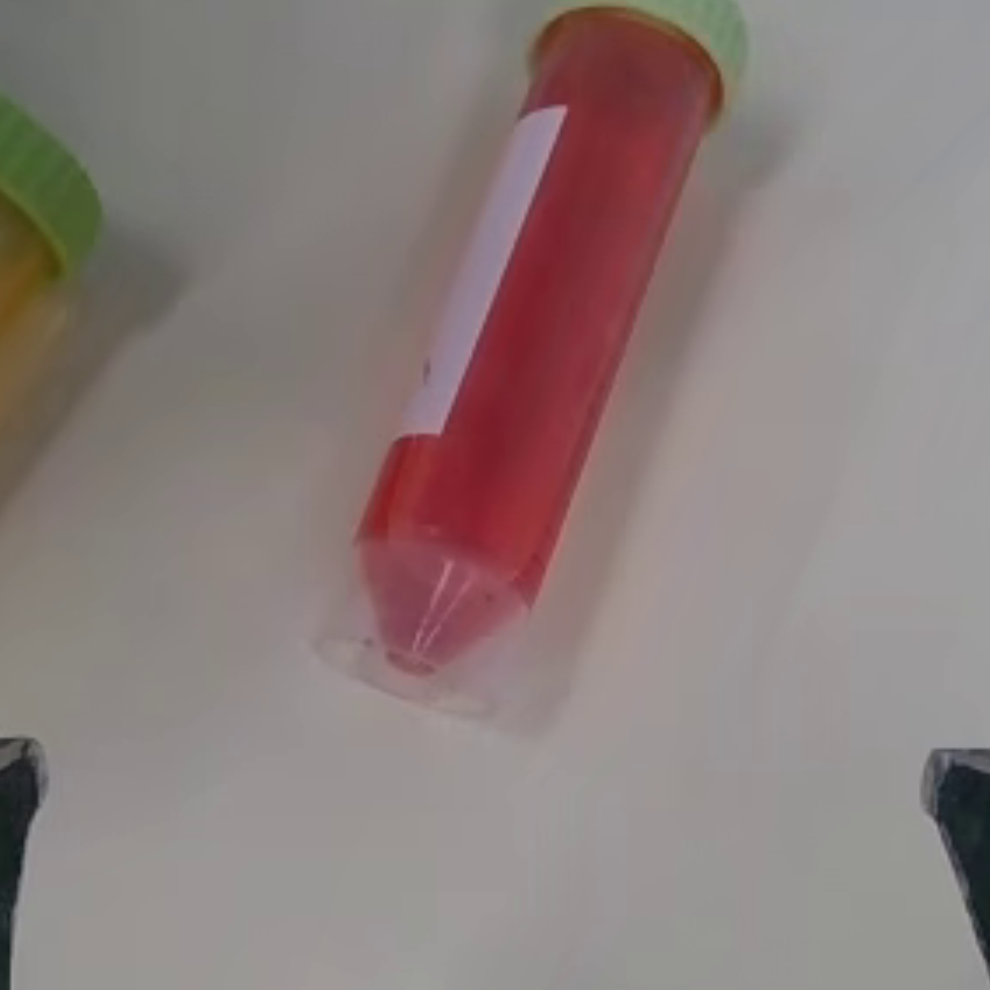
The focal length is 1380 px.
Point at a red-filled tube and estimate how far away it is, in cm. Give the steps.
Location: (529, 320)
Edges: (452, 286), (626, 351)
Size in pixels = sqrt((626 - 452)^2 + (351 - 286)^2) = 186 px
True size: about 3.0 cm
Depth = focal length * true size / size in pixels = 1380 * 3.0 / 186 = 22.3 cm
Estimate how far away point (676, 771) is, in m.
0.213
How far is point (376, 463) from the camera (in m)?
0.218
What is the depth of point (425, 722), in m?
0.210
